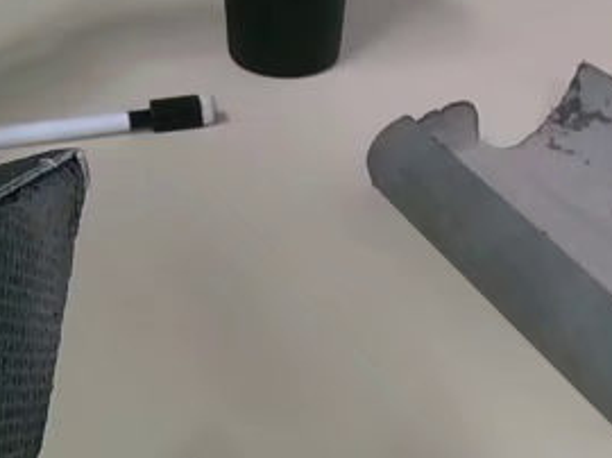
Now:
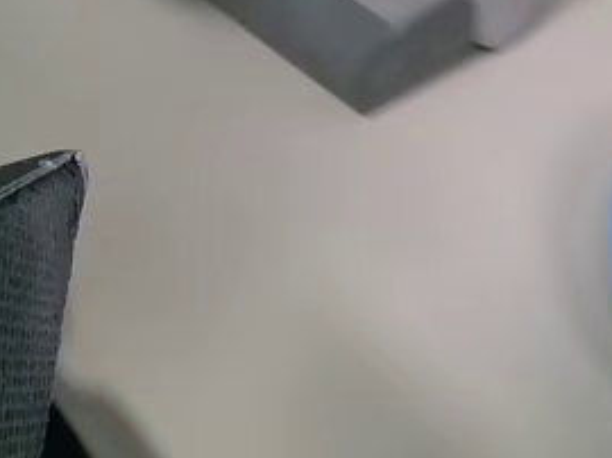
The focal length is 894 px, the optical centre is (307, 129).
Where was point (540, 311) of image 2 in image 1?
out of view
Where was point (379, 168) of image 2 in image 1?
out of view
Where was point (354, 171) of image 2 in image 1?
out of view
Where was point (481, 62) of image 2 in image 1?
out of view
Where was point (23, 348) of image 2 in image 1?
on the gripper
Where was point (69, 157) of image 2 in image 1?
on the gripper
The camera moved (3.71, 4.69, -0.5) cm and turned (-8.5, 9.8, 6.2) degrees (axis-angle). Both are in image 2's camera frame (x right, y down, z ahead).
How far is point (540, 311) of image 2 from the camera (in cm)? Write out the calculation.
Same point in image 1: out of view, so can't triangulate
Estimated depth ≈ 23.5 cm
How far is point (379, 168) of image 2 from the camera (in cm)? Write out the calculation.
Same point in image 1: out of view, so can't triangulate
Estimated depth ≈ 28.2 cm
